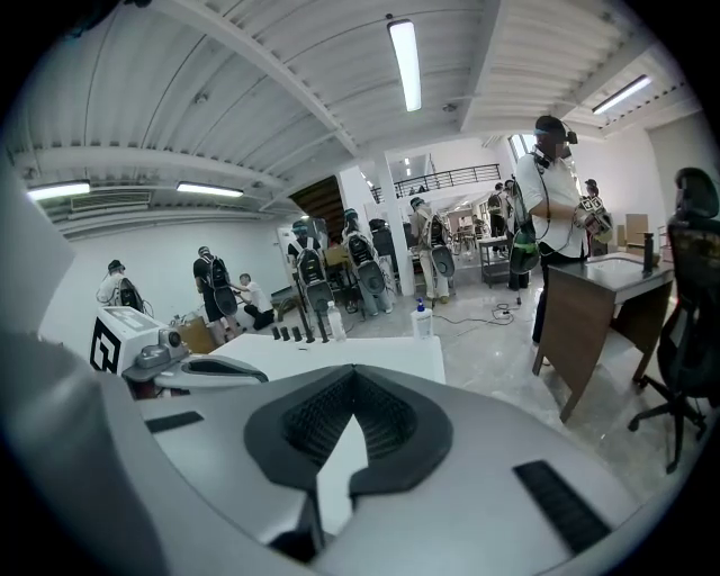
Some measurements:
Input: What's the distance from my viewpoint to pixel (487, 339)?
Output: 1.4 metres
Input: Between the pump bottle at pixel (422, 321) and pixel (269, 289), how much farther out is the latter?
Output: 3.7 metres
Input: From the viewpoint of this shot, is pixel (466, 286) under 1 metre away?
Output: No
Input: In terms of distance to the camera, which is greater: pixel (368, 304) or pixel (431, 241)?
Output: Pixel (368, 304)
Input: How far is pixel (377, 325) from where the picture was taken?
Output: 2.2 metres
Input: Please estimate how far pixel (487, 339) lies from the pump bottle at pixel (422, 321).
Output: 1.2 metres
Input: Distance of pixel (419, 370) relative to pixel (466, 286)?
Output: 2.7 metres
